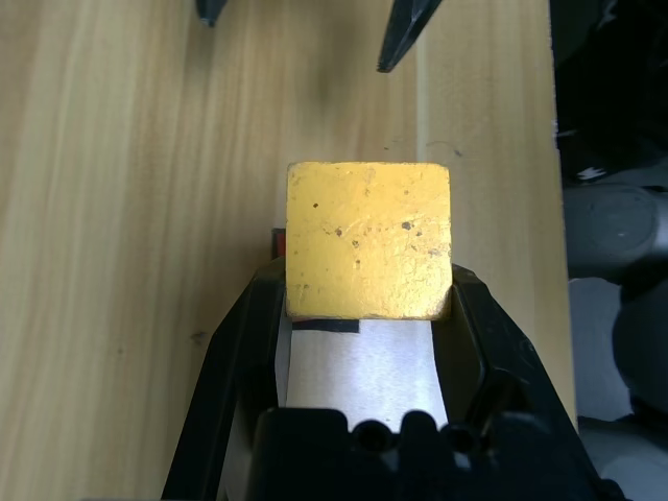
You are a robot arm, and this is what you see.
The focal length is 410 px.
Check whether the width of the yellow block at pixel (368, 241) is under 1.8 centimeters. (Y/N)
N.
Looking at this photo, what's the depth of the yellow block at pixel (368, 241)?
The range from the camera to the yellow block at pixel (368, 241) is 10.3 centimeters.
